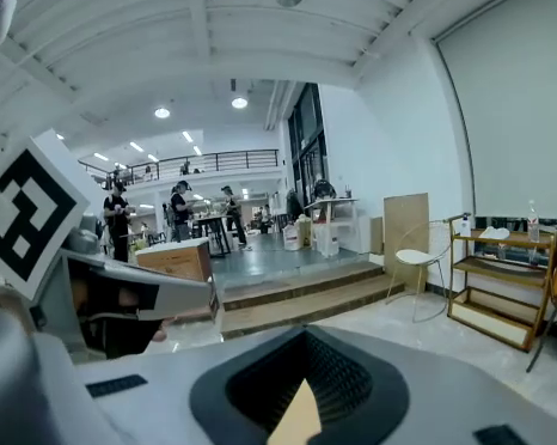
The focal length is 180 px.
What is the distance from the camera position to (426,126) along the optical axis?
1.223 m

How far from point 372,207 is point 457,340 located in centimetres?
175.3

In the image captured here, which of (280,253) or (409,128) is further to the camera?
(280,253)

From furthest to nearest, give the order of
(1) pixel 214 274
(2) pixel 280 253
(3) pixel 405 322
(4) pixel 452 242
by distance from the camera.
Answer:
(2) pixel 280 253 → (1) pixel 214 274 → (3) pixel 405 322 → (4) pixel 452 242

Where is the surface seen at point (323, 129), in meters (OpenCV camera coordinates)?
(0.975, -2.140, 3.833)

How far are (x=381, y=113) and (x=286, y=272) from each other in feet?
7.117

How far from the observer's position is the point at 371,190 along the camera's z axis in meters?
2.134

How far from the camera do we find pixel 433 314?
994mm

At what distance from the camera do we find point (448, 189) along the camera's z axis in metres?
1.102

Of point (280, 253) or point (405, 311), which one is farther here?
point (280, 253)

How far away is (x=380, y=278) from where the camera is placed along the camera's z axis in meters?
1.698

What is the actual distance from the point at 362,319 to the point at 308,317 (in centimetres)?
43.2

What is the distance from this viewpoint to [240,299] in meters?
1.542

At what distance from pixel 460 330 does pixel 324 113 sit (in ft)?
12.302

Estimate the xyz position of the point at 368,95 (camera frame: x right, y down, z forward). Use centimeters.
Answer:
(109.7, -166.8, 189.6)

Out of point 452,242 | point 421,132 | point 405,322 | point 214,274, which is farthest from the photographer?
point 214,274

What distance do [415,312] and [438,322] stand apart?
0.205 metres

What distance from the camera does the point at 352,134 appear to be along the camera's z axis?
2.394 m

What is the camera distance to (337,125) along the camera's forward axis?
2756 mm

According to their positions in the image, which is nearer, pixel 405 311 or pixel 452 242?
pixel 452 242

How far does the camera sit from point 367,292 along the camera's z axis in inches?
56.99

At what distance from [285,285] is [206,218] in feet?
5.955

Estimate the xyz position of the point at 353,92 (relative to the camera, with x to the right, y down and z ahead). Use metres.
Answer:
(1.015, -1.908, 2.188)
